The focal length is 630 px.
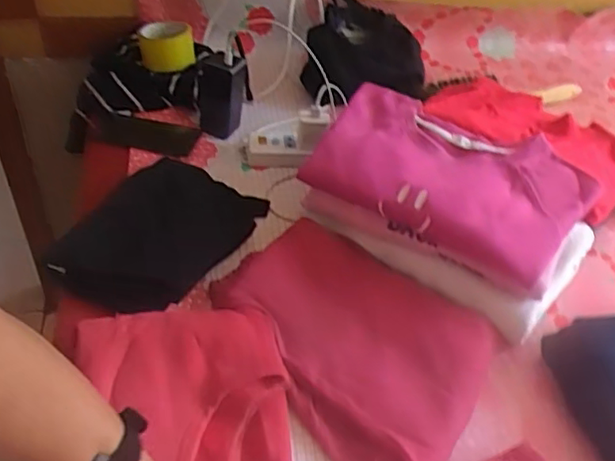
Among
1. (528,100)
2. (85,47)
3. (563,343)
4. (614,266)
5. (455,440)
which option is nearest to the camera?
(455,440)

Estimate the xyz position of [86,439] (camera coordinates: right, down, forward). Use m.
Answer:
(-0.144, 0.136, 0.411)

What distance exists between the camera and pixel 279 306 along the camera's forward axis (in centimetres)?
72.9

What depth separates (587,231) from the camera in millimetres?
853

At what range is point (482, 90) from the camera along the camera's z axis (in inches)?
40.69

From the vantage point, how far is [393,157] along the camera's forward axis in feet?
2.683

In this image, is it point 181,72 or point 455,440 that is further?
point 181,72

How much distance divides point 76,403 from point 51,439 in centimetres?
2.5

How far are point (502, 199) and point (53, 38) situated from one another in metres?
0.924

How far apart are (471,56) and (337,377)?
2.848ft

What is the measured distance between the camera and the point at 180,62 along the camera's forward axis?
1.032 m

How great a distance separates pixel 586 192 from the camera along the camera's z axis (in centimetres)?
77.7

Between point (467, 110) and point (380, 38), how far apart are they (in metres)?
0.245

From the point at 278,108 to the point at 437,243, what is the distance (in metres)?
0.436

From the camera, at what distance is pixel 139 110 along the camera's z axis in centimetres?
102.0

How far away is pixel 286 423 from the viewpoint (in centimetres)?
64.4

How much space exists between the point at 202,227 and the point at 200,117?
25.8 cm

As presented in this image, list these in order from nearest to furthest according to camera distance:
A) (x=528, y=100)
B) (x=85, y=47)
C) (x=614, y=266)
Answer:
(x=614, y=266) → (x=528, y=100) → (x=85, y=47)

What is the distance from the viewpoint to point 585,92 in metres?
1.211

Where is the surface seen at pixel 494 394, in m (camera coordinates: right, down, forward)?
(0.219, 0.191, 0.736)

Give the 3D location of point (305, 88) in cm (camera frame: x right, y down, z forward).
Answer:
(-0.4, -26.7, 118.2)

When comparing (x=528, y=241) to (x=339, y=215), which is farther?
(x=339, y=215)

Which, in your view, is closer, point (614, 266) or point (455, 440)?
point (455, 440)
